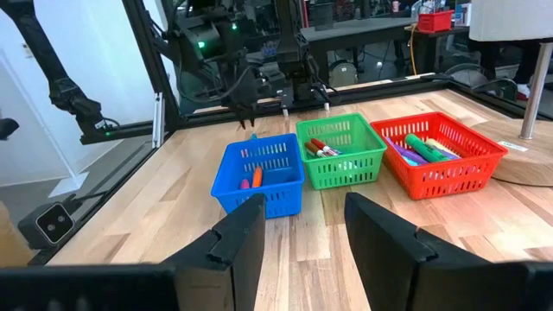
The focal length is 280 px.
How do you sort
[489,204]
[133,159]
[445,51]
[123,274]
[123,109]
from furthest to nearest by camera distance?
[123,109]
[445,51]
[133,159]
[489,204]
[123,274]

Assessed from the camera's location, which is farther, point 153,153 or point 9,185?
point 9,185

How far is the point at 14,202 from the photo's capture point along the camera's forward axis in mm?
2101

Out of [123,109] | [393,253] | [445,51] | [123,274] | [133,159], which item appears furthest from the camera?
[123,109]

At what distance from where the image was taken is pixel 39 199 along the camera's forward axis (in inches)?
82.28

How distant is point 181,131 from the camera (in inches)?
30.28

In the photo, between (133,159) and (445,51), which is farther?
(445,51)

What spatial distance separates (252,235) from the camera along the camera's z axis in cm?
7.9

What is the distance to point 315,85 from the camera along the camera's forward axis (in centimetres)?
70.9

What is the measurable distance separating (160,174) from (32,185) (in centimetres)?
258.1

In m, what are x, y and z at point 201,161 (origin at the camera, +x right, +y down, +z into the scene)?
(-0.152, 0.012, 0.563)

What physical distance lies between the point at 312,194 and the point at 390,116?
31.6 centimetres

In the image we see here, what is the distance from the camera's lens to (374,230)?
7.9cm

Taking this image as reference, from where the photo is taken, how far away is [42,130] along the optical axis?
2.090 meters

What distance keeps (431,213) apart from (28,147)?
2.789m

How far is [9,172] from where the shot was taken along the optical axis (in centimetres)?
223.4

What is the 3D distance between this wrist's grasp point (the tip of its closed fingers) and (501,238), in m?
0.270

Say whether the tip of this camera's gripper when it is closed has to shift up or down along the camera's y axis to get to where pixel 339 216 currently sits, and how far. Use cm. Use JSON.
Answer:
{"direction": "down", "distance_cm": 5.4}

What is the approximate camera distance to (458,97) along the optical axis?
632 mm

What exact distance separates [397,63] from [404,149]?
2.327 meters

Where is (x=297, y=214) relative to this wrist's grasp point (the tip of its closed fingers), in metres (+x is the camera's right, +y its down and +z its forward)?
(0.014, 0.056, 0.248)

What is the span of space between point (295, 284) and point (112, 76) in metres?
2.891

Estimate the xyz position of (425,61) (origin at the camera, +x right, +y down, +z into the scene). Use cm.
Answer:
(102.6, -65.6, 194.7)

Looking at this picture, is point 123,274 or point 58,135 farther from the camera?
point 58,135

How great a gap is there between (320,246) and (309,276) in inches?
1.56

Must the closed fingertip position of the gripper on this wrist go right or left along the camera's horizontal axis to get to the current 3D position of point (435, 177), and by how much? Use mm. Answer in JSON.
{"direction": "right", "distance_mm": 170}

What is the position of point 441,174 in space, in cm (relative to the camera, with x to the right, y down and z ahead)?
(18.5, 2.1, 31.8)
